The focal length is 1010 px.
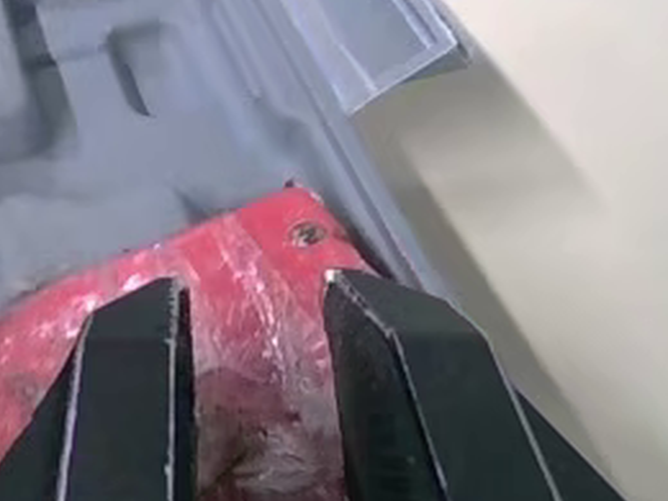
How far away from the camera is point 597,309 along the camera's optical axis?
0.495ft

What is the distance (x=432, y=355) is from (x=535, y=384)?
6.9 cm

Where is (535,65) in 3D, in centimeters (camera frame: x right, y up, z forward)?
(3.5, 3.3, 18.8)

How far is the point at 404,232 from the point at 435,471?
0.231 feet

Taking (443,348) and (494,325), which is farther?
(494,325)

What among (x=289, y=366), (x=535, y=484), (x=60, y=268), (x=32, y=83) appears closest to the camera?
(x=535, y=484)

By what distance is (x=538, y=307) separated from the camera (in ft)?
0.493

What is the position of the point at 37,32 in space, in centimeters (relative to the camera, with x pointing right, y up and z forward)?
(-5.3, 3.9, 17.6)

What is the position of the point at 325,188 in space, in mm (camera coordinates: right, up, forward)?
(-2, 9, 147)

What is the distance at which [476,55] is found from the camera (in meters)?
0.189

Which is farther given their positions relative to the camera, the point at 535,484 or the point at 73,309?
the point at 73,309

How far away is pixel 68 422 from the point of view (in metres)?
0.070

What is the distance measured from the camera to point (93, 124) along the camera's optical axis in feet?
0.527

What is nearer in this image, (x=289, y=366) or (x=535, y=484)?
(x=535, y=484)

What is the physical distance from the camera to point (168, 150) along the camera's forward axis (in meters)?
0.156

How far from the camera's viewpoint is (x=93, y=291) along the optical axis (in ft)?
0.386

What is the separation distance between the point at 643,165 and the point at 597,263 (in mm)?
24

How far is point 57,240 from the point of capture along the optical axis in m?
0.137

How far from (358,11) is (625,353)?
0.221ft

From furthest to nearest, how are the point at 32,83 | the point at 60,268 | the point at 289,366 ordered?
1. the point at 32,83
2. the point at 60,268
3. the point at 289,366

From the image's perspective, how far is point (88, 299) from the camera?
0.116 m

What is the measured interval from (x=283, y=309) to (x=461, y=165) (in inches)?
2.66
